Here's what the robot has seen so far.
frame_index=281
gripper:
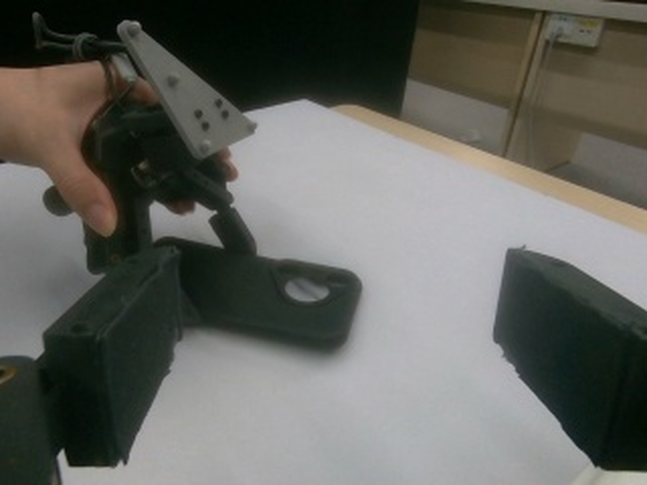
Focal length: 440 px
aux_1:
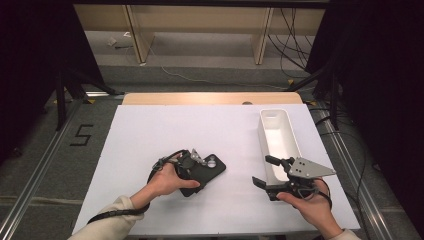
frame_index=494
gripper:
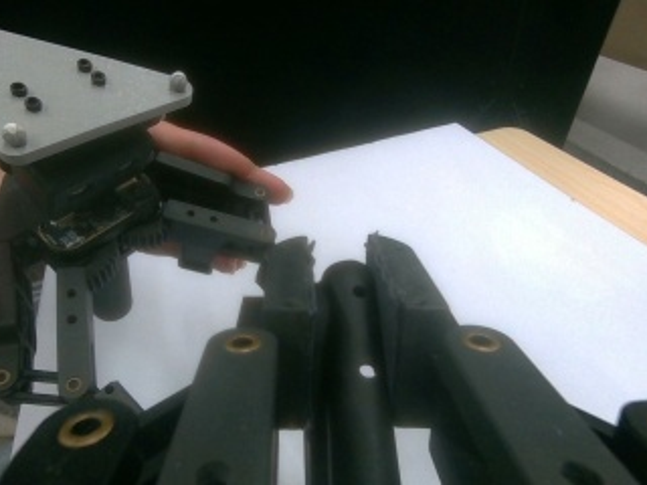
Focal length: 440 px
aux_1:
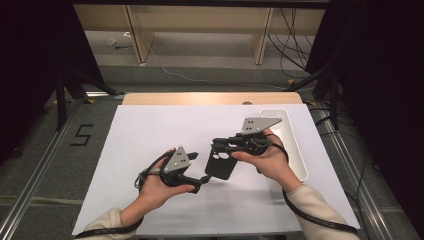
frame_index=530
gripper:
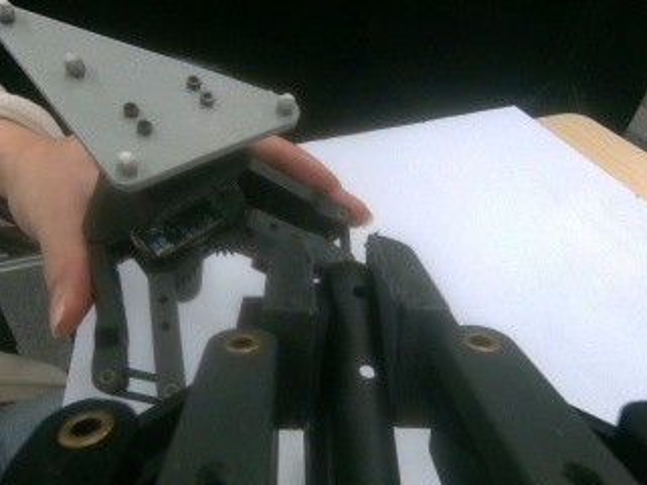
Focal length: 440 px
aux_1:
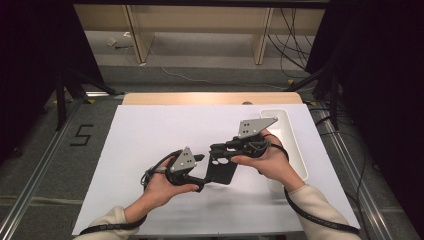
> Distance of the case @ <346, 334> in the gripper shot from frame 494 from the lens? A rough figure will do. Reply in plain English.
The range from the camera to the case @ <346, 334> in the gripper shot from frame 494 is 9 cm.
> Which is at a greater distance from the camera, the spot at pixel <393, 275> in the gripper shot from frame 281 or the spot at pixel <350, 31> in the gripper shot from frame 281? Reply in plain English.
Checking the spot at pixel <393, 275> in the gripper shot from frame 281 against the spot at pixel <350, 31> in the gripper shot from frame 281, the farther from the camera turns out to be the spot at pixel <350, 31> in the gripper shot from frame 281.
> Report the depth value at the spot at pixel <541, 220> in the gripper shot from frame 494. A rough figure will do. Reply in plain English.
The distance between the camera and the spot at pixel <541, 220> in the gripper shot from frame 494 comes out to 41 cm.
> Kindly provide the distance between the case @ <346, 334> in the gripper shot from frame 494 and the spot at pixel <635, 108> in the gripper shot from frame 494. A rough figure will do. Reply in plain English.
The distance of the case @ <346, 334> in the gripper shot from frame 494 from the spot at pixel <635, 108> in the gripper shot from frame 494 is about 250 cm.
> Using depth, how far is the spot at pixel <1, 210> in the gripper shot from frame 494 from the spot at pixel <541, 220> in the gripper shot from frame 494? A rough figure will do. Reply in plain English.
Going straight from the spot at pixel <1, 210> in the gripper shot from frame 494 to the spot at pixel <541, 220> in the gripper shot from frame 494 covers 41 cm.
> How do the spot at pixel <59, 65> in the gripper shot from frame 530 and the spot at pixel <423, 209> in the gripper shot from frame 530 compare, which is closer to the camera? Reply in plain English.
Of the two, the spot at pixel <59, 65> in the gripper shot from frame 530 and the spot at pixel <423, 209> in the gripper shot from frame 530, the one nearest the camera is the spot at pixel <59, 65> in the gripper shot from frame 530.
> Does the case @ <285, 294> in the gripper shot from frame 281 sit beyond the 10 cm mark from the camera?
Yep.
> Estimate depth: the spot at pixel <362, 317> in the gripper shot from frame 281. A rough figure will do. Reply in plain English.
From the lens, the spot at pixel <362, 317> in the gripper shot from frame 281 is about 29 cm away.
